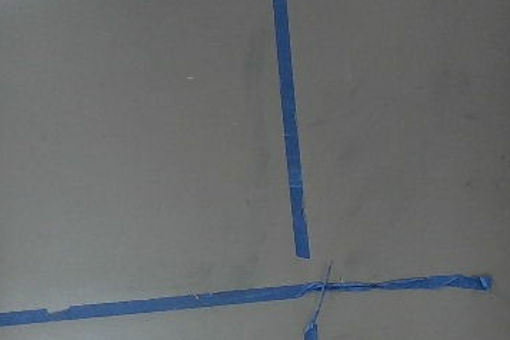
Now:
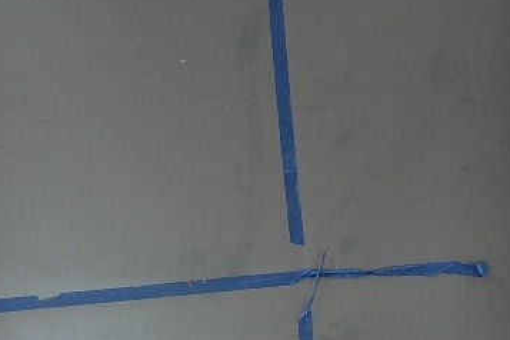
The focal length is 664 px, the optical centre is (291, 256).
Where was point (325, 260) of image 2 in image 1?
[330, 273]
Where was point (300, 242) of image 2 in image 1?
[306, 255]
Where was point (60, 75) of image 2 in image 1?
[70, 92]
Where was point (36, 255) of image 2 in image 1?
[46, 268]
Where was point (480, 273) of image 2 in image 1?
[484, 286]
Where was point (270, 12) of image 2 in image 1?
[276, 30]
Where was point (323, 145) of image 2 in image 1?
[328, 160]
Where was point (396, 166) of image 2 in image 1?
[400, 180]
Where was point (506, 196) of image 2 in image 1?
[509, 210]
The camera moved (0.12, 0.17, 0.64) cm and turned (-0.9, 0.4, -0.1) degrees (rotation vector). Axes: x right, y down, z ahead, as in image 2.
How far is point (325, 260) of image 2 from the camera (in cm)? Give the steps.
Match in image 1: (330, 273)
Lens distortion: small
With the camera's turn undone = (330, 273) rotated by (0.9, -0.4, 0.1) degrees = (325, 263)
Disparity in y = 263 - 260 = 3 px, too small to triangulate
Depth ≈ 48.0 cm
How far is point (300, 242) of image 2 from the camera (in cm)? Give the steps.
Match in image 1: (306, 255)
Lens distortion: small
With the camera's turn undone = (306, 255) rotated by (0.9, -0.4, 0.1) degrees = (301, 245)
Disparity in y = 245 - 242 = 3 px, too small to triangulate
Depth ≈ 47.8 cm
